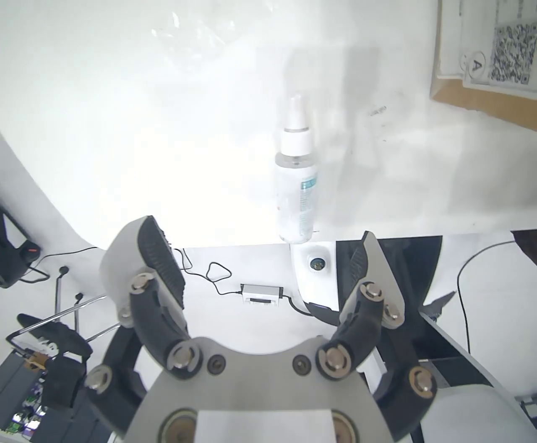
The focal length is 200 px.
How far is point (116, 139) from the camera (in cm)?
20.9
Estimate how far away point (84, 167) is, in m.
0.234
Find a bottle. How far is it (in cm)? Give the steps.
Position in the image: (295, 159)
Edge pixels: (293, 96), (299, 243)
Span in pixels = √((299 - 293)² + (243 - 96)²) = 147 px
True span ≈ 13.6 cm
Distance = focal length · true span / span in pixels = 200 · 13.6 / 147 = 18.5 cm
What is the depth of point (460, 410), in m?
0.268
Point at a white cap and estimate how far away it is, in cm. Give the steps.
Position in the image: (297, 140)
Edge pixels: (297, 95), (297, 156)
Span in pixels = 156 - 95 = 61 px
True span ≈ 4.5 cm
Distance = focal length · true span / span in pixels = 200 · 4.5 / 61 = 14.8 cm
